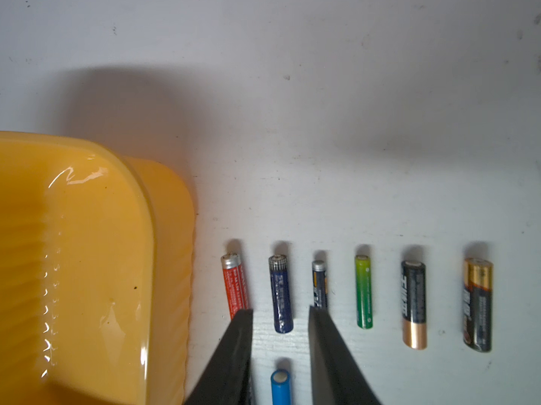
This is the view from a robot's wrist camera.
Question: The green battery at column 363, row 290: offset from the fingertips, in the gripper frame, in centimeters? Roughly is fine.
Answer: The hand-frame displacement from the fingertips to the green battery at column 363, row 290 is 6 centimetres to the right, 5 centimetres down and 5 centimetres forward.

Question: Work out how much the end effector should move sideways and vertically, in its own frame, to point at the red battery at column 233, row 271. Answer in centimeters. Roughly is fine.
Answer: In the gripper's frame, pointing the fingers straight at the red battery at column 233, row 271 calls for a shift of 3 centimetres to the left and 5 centimetres down.

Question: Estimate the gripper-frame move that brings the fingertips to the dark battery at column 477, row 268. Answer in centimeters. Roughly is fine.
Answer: The TCP reaches the dark battery at column 477, row 268 after a tool-frame translation of 12 centimetres to the right, 2 centimetres down and 5 centimetres forward.

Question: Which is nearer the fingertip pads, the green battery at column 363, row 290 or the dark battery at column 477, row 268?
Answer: Of the dark battery at column 477, row 268 and the green battery at column 363, row 290, the fingertips are closer to the green battery.

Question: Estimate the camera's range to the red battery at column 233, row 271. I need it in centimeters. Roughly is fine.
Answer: The camera depth at the red battery at column 233, row 271 is 18 centimetres.

